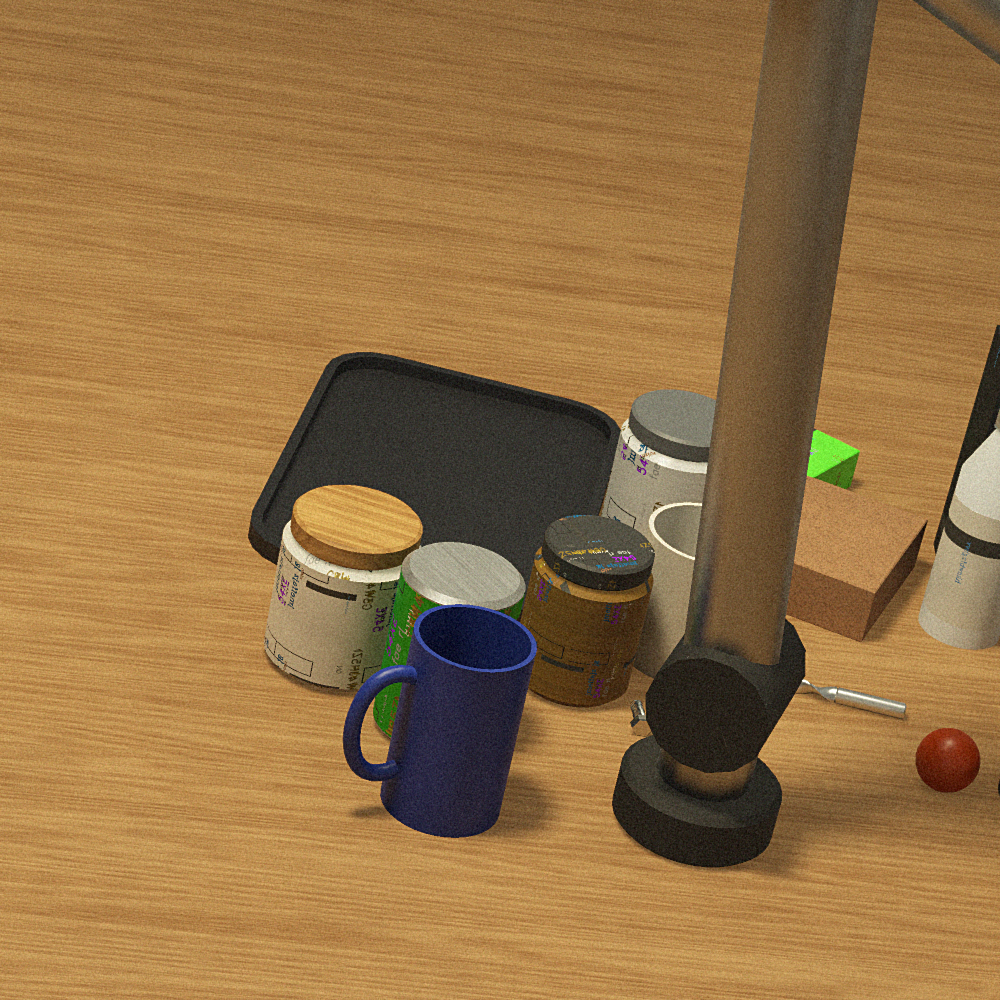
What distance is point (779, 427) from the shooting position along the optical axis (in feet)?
5.871

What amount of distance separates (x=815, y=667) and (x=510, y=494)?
25.6cm

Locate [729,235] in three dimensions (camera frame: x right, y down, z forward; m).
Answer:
(0.189, -0.218, 2.707)

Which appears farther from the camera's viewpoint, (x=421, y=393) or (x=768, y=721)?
(x=421, y=393)

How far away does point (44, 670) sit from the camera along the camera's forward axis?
1.953m

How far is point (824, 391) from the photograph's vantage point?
97.78 inches

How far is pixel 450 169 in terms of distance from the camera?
2.717 meters

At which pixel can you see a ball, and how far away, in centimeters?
[947,760], 199.8 centimeters

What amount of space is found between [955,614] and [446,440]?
1.243 feet

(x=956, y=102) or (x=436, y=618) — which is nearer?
(x=436, y=618)

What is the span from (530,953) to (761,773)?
21.3 centimetres

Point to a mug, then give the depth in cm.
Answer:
[449, 720], 184.3 cm

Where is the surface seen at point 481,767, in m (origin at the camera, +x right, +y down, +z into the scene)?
(-0.010, 0.152, 1.861)

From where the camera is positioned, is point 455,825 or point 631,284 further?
point 631,284

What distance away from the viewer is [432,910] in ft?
5.961

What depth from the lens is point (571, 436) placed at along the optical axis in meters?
2.335

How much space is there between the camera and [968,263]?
108.24 inches

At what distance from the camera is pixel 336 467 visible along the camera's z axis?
223.1cm

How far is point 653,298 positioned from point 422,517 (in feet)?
1.472
